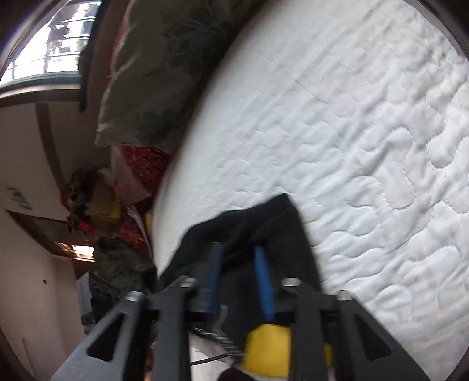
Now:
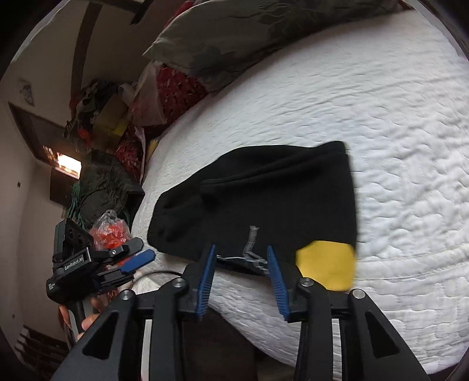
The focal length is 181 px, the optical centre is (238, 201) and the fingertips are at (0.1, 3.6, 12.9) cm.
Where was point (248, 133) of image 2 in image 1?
[199, 201]
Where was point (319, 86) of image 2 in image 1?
[243, 113]
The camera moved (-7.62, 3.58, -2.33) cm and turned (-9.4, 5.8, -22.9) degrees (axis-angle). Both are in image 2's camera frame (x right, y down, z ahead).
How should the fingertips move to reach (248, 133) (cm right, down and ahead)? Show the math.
Same point in image 1: (199, 201)
Lens distortion: small
Corrected for the turn = (199, 201) rotated by (9.4, -5.8, 22.9) degrees = (188, 152)
Parallax in x = 188 - 248 = -60 px
Pixels from centre = 188 - 238 = -50 px
Depth = (focal length * move right - pixels from centre * move ahead) / parallax = (181 * (-7.62) - (-50) * (-2.33)) / (-60) = (-1379.22 - 116.5) / (-60) = -1495.72 / (-60) = 24.9 cm
Right of the camera ~ 1.4 cm
Down from the camera ~ -9.9 cm
Offset = (right, down, depth) - fingertips = (1.4, -9.9, 24.9) - (0.1, 3.6, 12.9) = (1.3, -13.5, 12.0) cm
Is that point where the fingertips would close? no
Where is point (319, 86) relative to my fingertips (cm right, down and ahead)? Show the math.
Same point in image 1: (243, 113)
Lens distortion: too large to triangulate
Depth ~ 18.2 cm
Right of the camera ~ 10.5 cm
Down from the camera ~ -15.0 cm
Offset = (right, down, depth) - fingertips = (10.5, -15.0, 18.2) - (0.1, 3.6, 12.9) = (10.4, -18.6, 5.3) cm
Is that point where the fingertips would close? no
